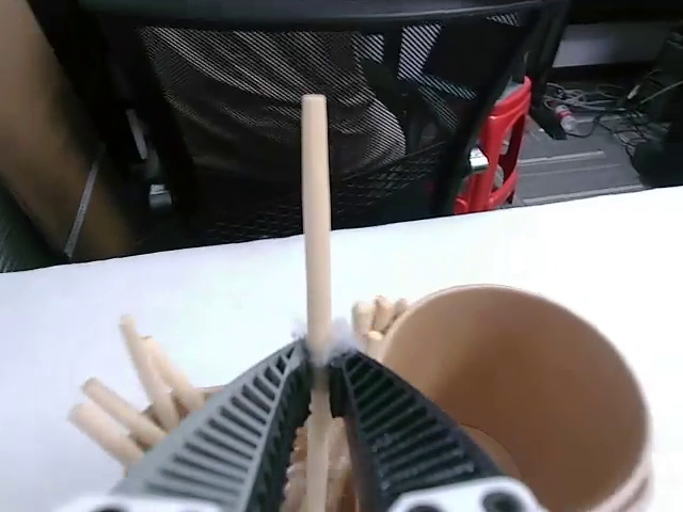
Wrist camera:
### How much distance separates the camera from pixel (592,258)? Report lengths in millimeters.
429 millimeters

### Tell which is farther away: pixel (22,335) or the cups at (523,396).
Pixel (22,335)

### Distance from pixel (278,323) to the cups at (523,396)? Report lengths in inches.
9 inches

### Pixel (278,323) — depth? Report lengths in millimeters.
379 millimeters

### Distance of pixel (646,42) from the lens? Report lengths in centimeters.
216 centimeters

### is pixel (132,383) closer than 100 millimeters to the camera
No

